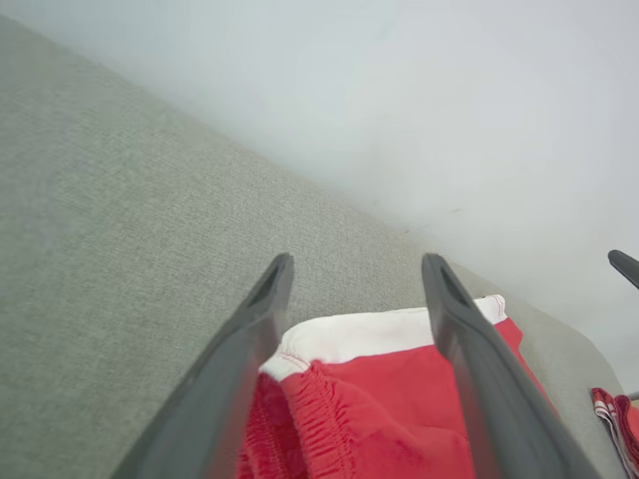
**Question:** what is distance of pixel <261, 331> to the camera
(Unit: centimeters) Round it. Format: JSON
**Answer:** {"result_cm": 8}

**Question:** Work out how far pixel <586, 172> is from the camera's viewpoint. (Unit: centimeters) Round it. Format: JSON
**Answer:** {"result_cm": 43}

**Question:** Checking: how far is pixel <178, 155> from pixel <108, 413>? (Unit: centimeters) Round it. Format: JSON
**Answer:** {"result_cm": 17}

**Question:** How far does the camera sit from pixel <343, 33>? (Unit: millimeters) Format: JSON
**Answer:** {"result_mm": 337}

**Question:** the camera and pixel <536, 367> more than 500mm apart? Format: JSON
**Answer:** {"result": false}

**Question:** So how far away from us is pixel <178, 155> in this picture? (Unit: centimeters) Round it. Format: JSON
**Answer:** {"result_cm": 25}

